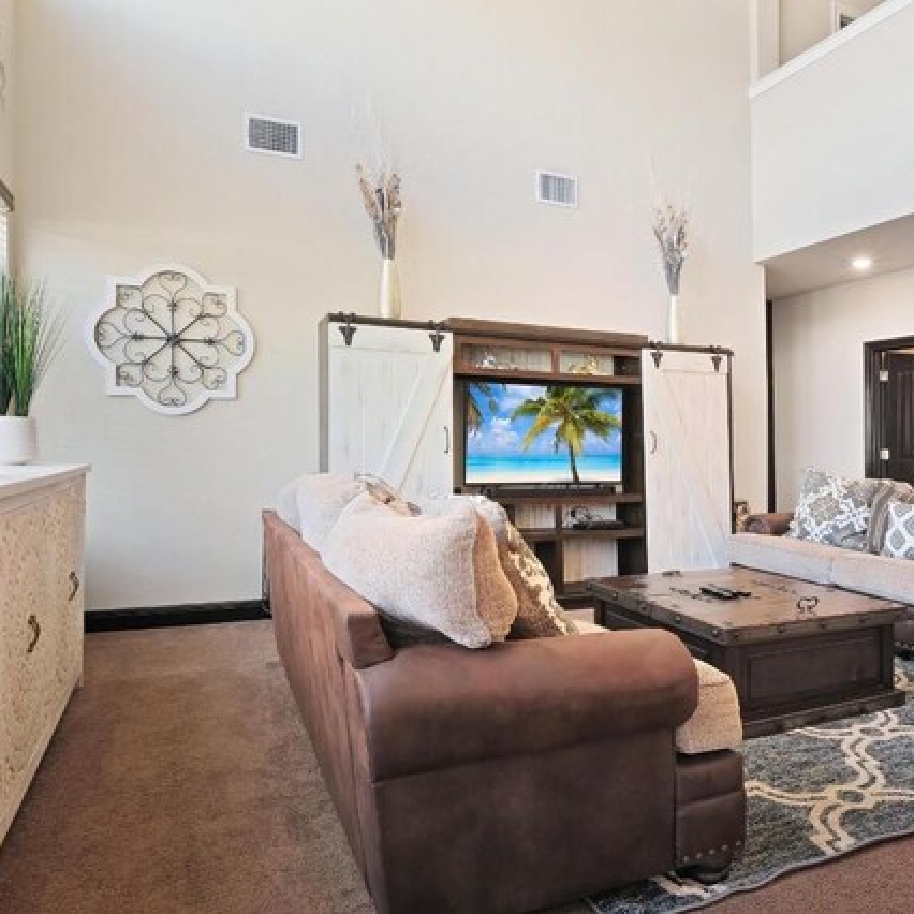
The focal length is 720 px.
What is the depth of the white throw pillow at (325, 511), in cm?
231.4
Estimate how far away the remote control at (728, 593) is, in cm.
323.8
